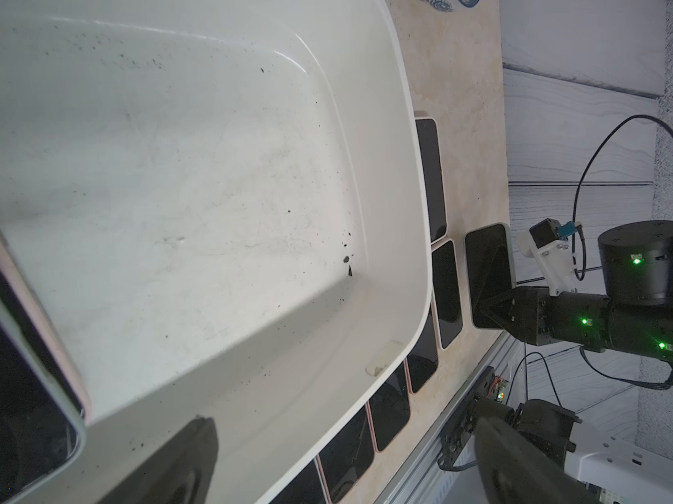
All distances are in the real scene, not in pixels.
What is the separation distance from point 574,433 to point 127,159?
1.841ft

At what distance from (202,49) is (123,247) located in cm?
13.4

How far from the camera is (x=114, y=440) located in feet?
0.543

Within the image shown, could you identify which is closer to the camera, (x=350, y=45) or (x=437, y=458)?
(x=350, y=45)

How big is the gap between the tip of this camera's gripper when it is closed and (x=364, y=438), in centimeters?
26.6

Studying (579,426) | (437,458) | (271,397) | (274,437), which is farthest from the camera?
(437,458)

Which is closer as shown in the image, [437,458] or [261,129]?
[261,129]

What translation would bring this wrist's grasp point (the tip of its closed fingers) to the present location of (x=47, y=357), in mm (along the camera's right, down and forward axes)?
(-132, -10, 34)

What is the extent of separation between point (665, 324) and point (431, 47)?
1.251 ft

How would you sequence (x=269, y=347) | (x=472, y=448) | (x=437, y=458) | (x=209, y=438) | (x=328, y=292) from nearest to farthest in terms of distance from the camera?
(x=209, y=438), (x=269, y=347), (x=328, y=292), (x=437, y=458), (x=472, y=448)

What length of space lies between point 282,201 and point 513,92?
57.8 centimetres

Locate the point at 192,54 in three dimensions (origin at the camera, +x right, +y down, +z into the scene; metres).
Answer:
(-0.096, -0.123, 0.195)

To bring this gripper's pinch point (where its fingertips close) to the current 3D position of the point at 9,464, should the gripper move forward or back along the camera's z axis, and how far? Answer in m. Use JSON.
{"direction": "forward", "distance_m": 0.020}

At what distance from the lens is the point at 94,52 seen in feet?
0.532

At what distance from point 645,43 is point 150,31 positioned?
0.695 m

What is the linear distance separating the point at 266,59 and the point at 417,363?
1.213 ft

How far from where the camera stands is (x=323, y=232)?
27.3cm

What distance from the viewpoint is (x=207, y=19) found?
197 mm

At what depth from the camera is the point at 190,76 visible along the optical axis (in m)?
0.194

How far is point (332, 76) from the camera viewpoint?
258 millimetres

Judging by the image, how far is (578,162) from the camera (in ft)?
1.804

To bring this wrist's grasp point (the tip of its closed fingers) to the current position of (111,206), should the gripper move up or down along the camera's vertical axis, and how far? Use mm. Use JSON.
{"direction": "up", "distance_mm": 79}

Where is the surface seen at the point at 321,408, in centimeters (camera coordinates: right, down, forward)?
(-1.1, 10.8, 20.4)

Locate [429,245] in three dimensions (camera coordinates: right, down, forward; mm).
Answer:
(83, -4, 252)

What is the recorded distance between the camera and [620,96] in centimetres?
49.5

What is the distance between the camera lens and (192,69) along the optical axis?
7.67 inches

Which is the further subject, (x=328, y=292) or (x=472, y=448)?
(x=472, y=448)
